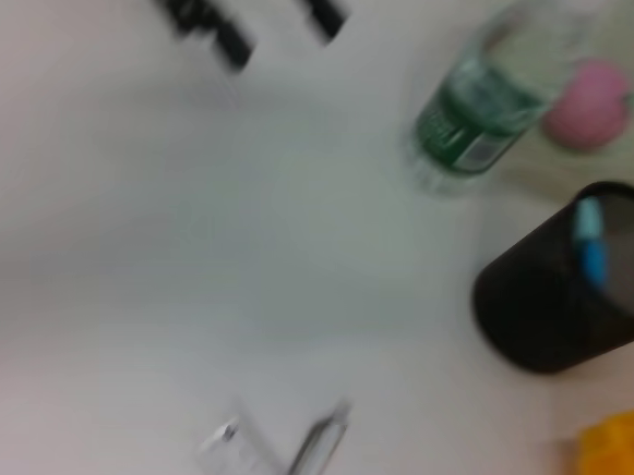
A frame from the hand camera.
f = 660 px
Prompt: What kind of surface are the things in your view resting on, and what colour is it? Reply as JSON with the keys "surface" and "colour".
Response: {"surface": "tabletop", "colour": "white"}

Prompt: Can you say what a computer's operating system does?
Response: It manages the computer's hardware and lets other programs run on it.

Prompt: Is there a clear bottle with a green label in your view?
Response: Yes, a clear bottle with a green label is near the top right.

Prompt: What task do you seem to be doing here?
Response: I seem to be handling or tidying small items on a table, though the exact task isn't clear from this one photo.

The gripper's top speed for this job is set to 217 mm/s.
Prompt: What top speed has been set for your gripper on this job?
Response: 217 mm/s

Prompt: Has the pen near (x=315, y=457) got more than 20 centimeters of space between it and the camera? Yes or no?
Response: yes

